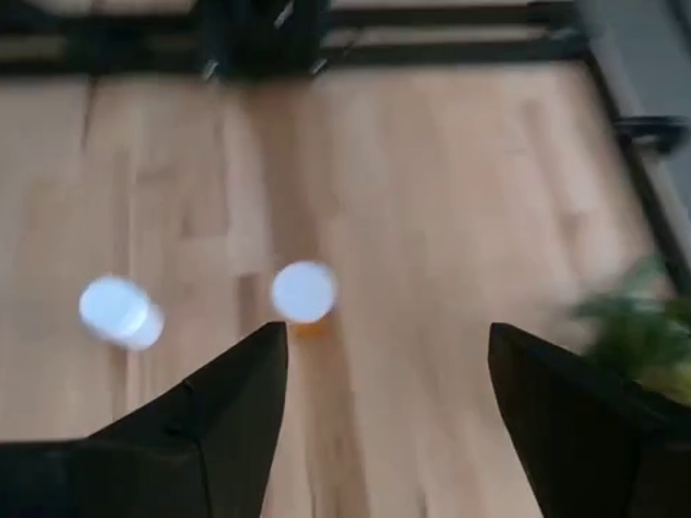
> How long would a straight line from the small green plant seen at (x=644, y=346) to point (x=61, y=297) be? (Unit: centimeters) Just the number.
44.5
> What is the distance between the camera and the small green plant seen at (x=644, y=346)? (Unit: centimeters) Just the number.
31.6
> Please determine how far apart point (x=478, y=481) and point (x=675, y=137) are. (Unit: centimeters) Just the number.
40.8
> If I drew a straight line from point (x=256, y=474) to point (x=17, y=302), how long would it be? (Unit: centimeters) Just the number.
38.9
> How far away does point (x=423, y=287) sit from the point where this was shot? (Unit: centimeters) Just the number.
42.1
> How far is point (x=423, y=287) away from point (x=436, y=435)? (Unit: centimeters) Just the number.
12.5
